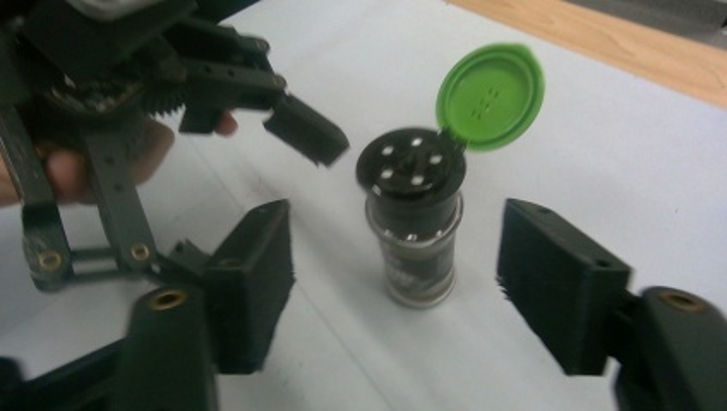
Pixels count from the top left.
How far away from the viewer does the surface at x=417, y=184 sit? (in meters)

0.132m.

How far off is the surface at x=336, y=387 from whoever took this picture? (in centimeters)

19.5cm.

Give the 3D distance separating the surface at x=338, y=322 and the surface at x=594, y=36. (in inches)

14.2in.

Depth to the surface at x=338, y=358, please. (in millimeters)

203mm.

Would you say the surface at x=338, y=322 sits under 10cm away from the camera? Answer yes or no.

No.

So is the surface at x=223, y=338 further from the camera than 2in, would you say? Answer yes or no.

Yes.

